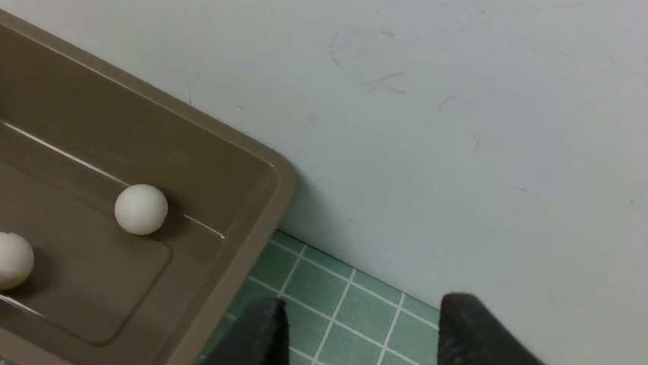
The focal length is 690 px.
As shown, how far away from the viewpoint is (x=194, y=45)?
0.508m

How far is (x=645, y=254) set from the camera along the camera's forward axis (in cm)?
49.3

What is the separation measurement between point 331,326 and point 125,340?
0.162 metres

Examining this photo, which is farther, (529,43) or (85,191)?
(85,191)

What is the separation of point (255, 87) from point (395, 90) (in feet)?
0.363

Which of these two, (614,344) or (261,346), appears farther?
(614,344)

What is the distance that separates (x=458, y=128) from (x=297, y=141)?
131 millimetres

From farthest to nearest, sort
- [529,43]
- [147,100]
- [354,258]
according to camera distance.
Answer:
1. [354,258]
2. [147,100]
3. [529,43]

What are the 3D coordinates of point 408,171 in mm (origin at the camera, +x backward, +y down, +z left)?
(-519, -8, -64)

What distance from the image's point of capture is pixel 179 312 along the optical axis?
1.759ft

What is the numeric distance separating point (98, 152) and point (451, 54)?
31.3 centimetres

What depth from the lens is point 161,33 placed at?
1.681 ft

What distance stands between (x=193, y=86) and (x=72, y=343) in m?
0.207

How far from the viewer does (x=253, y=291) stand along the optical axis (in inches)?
22.41

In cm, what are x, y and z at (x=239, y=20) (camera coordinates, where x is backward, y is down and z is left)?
(-47.9, -11.3, 5.8)

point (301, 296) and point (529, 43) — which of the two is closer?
point (529, 43)

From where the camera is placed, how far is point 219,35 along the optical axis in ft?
1.622

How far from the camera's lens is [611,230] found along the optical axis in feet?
1.604

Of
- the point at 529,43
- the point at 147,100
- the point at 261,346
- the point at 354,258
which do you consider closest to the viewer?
the point at 261,346

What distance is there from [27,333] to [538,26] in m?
0.397

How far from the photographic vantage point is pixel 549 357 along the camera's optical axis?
24.06 inches

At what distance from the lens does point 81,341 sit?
0.499 meters

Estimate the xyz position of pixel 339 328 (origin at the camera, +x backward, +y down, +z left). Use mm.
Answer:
(-572, 121, -13)
